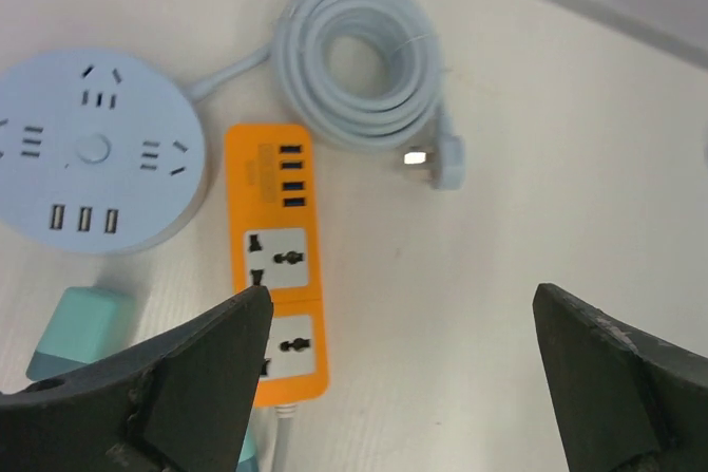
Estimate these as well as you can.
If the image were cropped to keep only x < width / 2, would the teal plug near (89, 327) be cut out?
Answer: No.
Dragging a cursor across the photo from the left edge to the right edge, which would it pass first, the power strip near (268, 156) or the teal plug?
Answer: The teal plug.
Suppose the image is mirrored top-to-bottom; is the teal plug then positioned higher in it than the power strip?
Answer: Yes.
